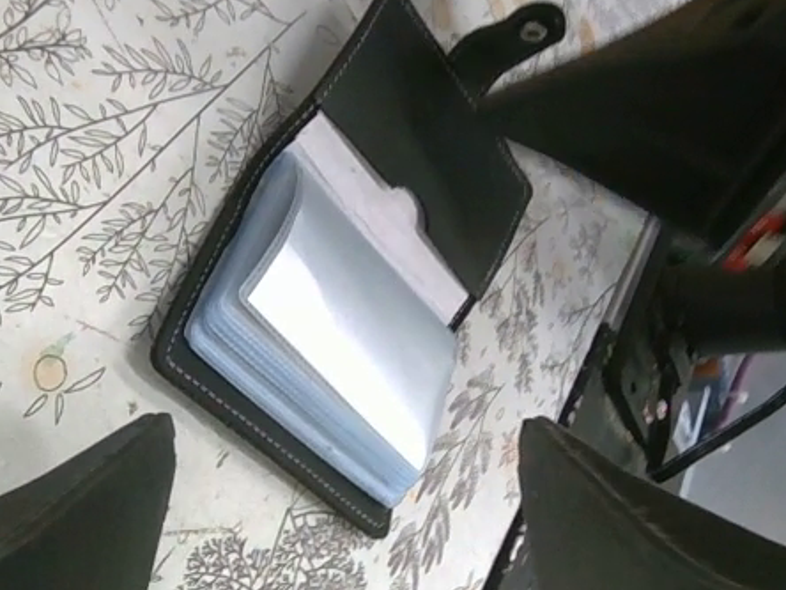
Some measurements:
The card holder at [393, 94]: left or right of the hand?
From what I can see, right.
